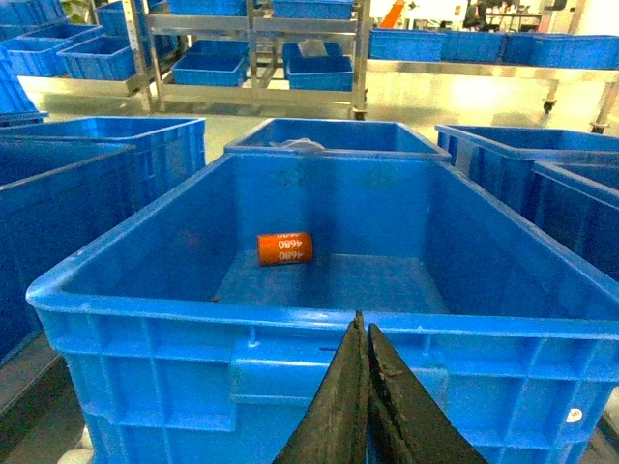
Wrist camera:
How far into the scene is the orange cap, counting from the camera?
56.6 cm
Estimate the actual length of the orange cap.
8.1 cm
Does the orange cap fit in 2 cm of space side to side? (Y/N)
N
